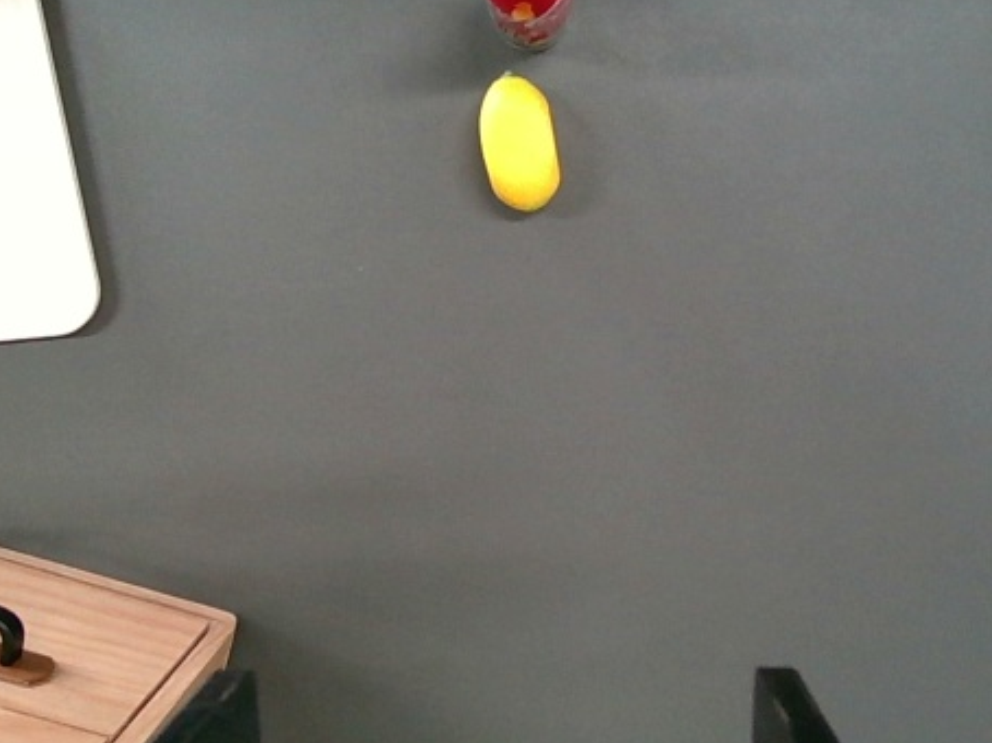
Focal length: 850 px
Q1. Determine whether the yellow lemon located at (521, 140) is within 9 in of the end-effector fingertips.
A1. no

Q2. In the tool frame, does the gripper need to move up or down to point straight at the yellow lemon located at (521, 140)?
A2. up

